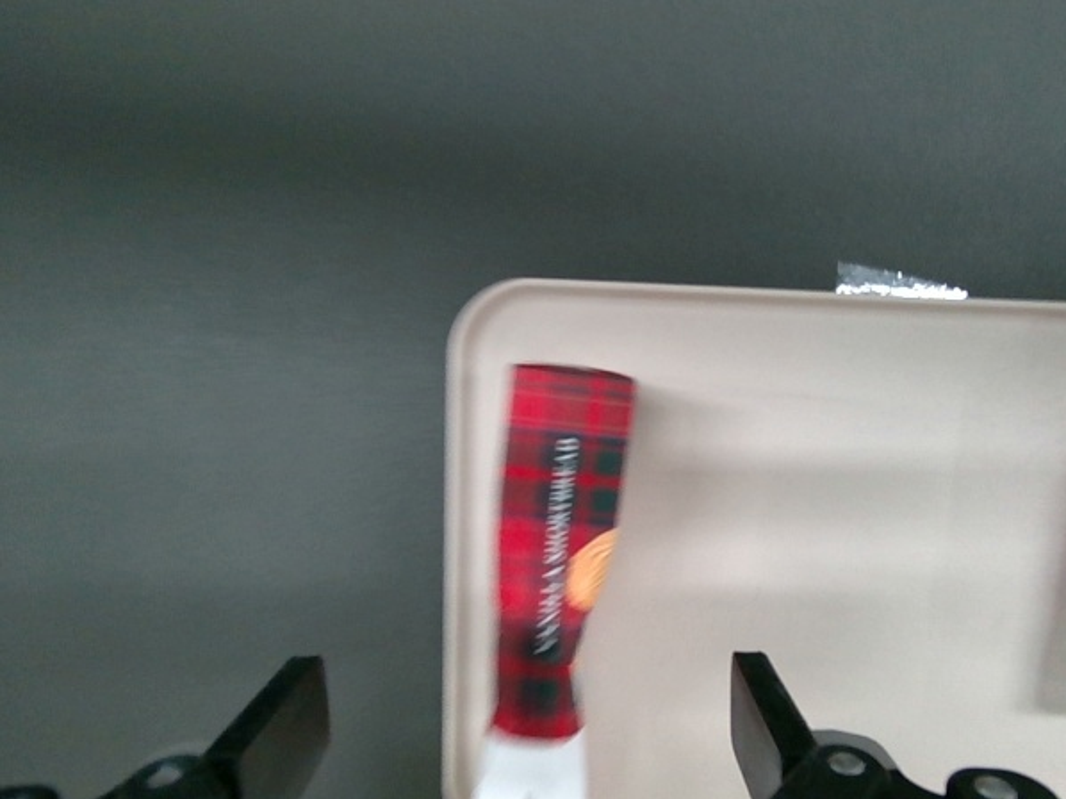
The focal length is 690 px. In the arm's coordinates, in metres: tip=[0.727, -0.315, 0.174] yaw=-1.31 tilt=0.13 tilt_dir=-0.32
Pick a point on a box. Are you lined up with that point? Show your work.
Box: pixel (560, 553)
Where the gripper would land: (523, 593)
Error right in the picture ≈ 0.012 m
Error up in the picture ≈ 0.012 m
Picture right, in the arm's axes = (cos(yaw), sin(yaw)) = (cos(-1.31), sin(-1.31)) = (0.258, -0.966)
Picture up, in the arm's axes = (-sin(yaw), cos(yaw)) = (0.966, 0.258)
Move = error right · picture right + error up · picture up = 0.012 · (0.258, -0.966) + 0.012 · (0.966, 0.258) = (0.015, -0.008) m
New position = tip + move = (0.727, -0.315) + (0.015, -0.008) = (0.742, -0.323) m
Distance to move = √(0.015² + (-0.008)²) = 0.017 m
Lined up (within 0.02 m)? 0.017 < 0.02, so yes
